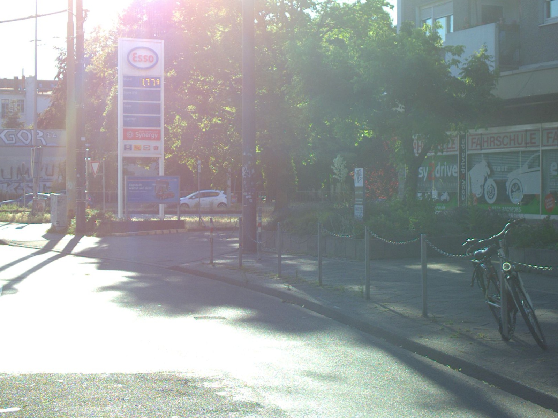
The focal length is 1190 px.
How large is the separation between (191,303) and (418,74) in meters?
10.8

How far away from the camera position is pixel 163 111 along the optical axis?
46085mm

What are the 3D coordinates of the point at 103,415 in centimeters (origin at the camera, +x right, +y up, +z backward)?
(-122, -142, -825)

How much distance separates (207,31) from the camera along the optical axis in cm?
5156

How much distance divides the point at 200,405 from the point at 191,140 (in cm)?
4308

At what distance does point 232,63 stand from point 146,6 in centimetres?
760

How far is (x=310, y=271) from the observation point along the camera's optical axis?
22056 mm

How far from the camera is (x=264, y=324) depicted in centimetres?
1423

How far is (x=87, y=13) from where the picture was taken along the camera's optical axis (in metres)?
39.9

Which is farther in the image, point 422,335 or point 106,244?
point 106,244

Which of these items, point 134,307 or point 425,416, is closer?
point 425,416

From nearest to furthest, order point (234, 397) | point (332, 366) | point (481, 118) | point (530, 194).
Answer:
1. point (234, 397)
2. point (332, 366)
3. point (481, 118)
4. point (530, 194)

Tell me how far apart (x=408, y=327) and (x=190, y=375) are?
3727mm

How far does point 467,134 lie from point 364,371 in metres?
18.9

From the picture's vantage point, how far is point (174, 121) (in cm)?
4626

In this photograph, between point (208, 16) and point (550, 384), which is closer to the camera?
point (550, 384)

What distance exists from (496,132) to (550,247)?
12918 millimetres

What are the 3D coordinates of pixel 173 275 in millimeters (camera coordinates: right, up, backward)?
(-2006, -1260, -22691)

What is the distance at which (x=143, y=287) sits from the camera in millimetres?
19425

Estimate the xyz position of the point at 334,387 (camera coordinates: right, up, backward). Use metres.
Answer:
(0.44, -1.40, -9.44)

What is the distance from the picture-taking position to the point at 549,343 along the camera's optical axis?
1086 cm

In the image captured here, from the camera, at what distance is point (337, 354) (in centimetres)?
1156

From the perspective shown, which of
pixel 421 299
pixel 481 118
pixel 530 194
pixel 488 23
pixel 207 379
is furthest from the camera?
pixel 488 23
